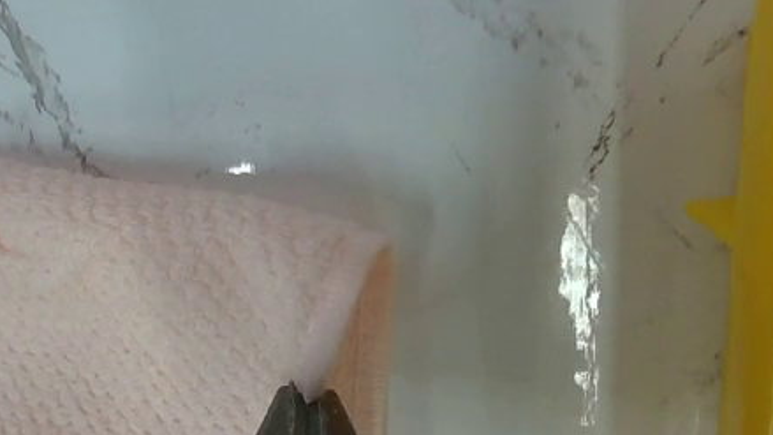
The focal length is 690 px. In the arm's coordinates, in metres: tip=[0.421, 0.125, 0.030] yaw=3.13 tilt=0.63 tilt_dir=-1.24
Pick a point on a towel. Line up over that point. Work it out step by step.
Towel: at (6, 342)
Where the gripper would land: (326, 376)
Error right in the picture ≈ -0.082 m
Error up in the picture ≈ 0.006 m
Picture right, in the arm's axes = (cos(yaw), sin(yaw)) = (cos(3.13), sin(3.13)) = (-1.000, 0.012)
Picture up, in the arm's axes = (-sin(yaw), cos(yaw)) = (-0.012, -1.000)
Move = error right × picture right + error up × picture up = -0.082 × (-1.000, 0.012) + 0.006 × (-0.012, -1.000) = (0.082, -0.007) m
Target = tip + move = (0.421, 0.125) + (0.082, -0.007) = (0.503, 0.118) m
Length of the move = √(0.082² + (-0.007)²) = 0.082 m
Already lined up (within 0.02 m)? 0.082 ≥ 0.02, so no
